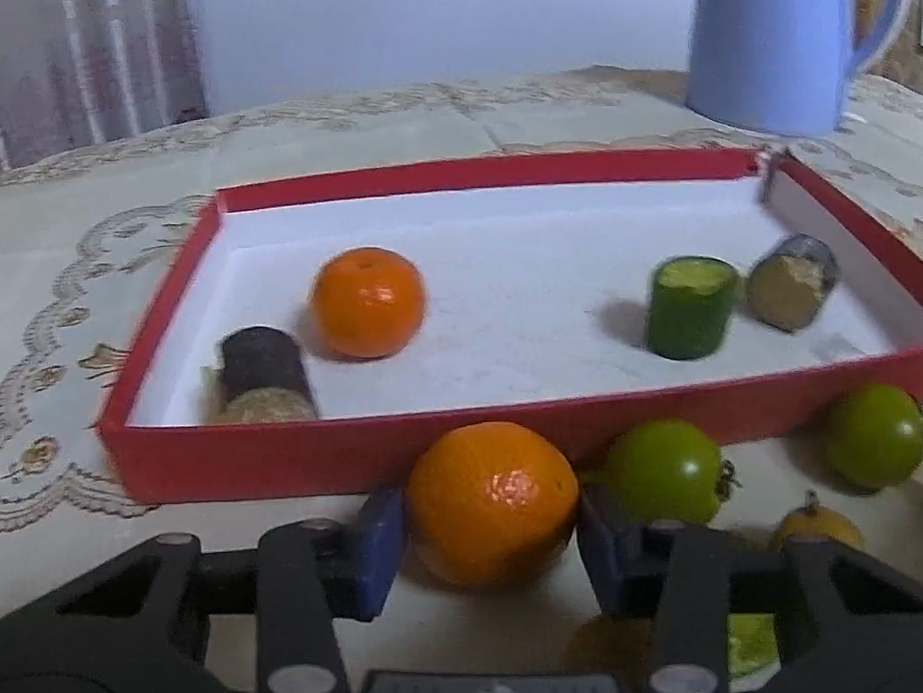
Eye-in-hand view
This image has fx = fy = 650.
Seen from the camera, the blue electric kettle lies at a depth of four hundred seventy-two millimetres.
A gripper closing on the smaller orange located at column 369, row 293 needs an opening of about forty-two millimetres.
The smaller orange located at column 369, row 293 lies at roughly two hundred twenty-seven millimetres from the camera.
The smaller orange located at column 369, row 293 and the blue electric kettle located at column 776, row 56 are four hundred thirty millimetres apart.
